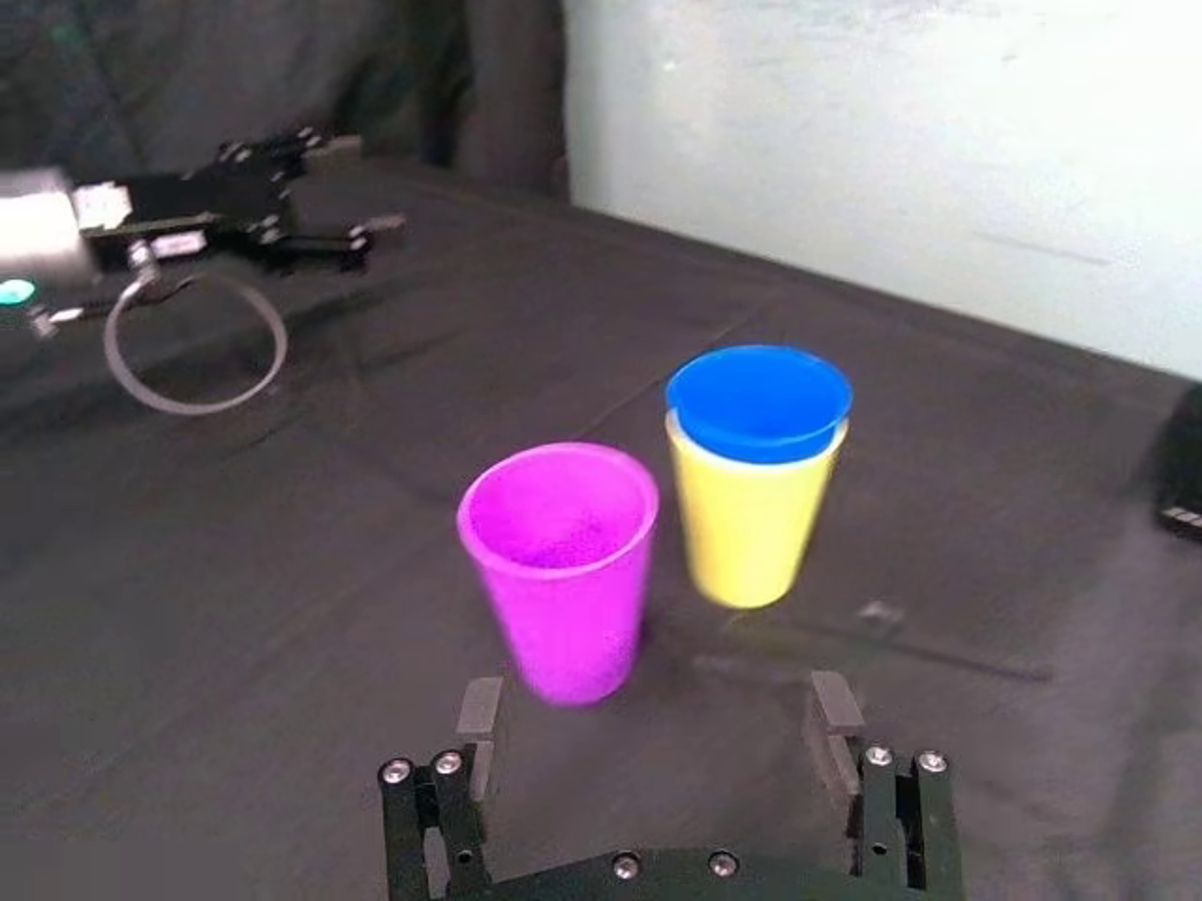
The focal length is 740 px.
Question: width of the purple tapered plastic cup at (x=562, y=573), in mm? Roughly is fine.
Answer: 56 mm

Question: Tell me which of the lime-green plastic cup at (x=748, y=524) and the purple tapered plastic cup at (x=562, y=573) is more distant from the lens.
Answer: the lime-green plastic cup

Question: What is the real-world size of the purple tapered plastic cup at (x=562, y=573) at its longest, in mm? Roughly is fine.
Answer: 91 mm

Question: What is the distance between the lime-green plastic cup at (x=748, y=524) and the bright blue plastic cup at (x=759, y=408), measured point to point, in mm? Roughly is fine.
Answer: 57 mm

